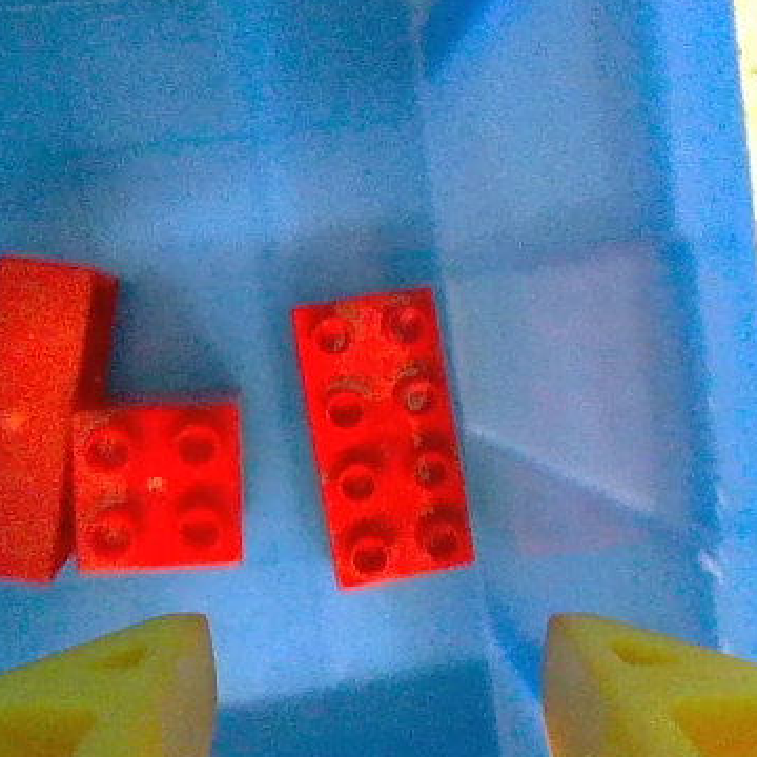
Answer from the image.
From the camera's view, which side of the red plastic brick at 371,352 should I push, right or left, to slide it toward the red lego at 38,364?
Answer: Right.
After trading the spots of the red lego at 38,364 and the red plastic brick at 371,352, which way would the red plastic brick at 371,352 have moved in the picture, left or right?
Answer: Left.
